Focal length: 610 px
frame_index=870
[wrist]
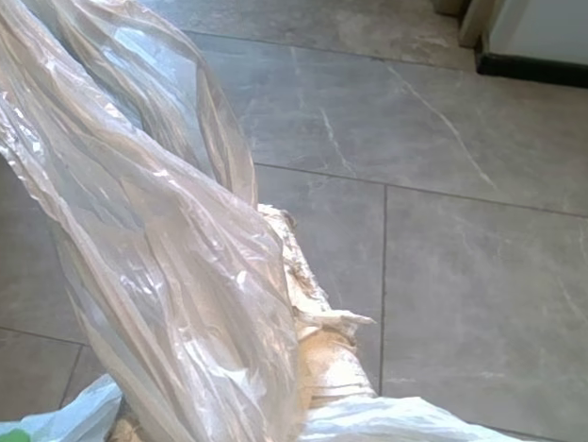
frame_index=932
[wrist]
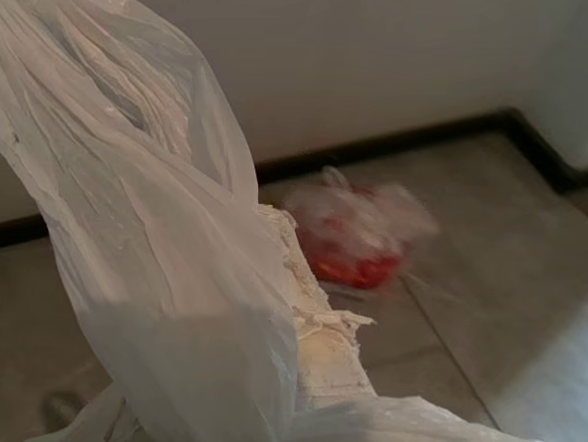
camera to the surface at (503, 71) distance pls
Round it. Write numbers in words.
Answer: One hundred nineteen centimetres.
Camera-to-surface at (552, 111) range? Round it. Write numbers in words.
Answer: One hundred twenty-five centimetres.
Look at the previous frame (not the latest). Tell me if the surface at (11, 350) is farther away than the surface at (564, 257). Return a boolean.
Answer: False
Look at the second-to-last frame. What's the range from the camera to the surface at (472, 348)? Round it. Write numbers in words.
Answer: Ninety-one centimetres.
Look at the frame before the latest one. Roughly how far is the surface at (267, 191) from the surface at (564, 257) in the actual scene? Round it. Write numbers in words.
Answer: Forty-eight centimetres.
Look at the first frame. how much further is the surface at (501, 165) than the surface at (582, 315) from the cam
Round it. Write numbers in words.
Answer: Nineteen centimetres.
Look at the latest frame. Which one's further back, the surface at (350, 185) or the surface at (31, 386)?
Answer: The surface at (350, 185).
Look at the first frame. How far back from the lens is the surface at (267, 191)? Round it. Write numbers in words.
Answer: One hundred four centimetres.
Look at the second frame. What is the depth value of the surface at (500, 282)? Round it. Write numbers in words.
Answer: One hundred centimetres.
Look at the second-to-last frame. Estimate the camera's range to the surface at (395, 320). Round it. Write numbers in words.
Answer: Ninety-two centimetres.
